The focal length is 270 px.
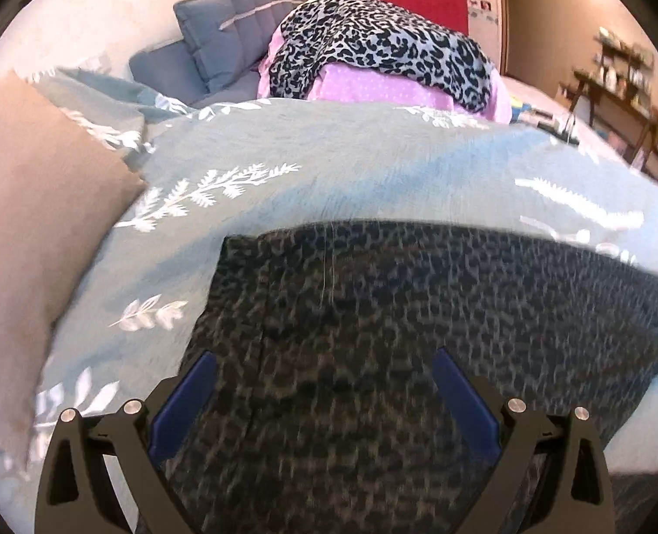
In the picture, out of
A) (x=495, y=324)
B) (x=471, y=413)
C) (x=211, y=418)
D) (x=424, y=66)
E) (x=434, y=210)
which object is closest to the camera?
(x=471, y=413)

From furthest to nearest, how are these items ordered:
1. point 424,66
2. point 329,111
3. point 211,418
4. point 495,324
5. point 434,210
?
point 424,66
point 329,111
point 434,210
point 495,324
point 211,418

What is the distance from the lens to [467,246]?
0.193 meters

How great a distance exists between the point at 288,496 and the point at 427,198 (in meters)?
0.257

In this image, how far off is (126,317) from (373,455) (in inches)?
8.34

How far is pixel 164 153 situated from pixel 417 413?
466 mm

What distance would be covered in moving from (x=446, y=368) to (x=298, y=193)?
0.202 meters

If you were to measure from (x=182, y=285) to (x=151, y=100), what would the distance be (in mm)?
537

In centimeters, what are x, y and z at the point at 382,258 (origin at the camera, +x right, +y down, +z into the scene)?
(3.7, -0.6, 18.2)

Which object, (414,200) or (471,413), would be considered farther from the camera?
(414,200)

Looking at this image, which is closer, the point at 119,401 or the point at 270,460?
the point at 270,460

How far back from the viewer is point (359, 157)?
0.272 metres

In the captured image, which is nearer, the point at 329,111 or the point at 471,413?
the point at 471,413

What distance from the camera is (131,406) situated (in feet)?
0.196

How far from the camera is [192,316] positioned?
0.175 meters

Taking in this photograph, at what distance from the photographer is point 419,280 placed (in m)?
0.173

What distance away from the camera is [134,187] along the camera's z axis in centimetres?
26.7

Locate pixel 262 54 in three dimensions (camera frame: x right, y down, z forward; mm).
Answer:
(-280, -923, 856)

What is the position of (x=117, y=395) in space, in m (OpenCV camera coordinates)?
(-0.158, 0.095, 0.135)

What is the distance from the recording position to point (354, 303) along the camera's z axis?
0.161 m

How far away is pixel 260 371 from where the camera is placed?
0.138 m

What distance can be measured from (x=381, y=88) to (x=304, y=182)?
0.541 meters

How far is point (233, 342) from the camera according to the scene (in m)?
0.151
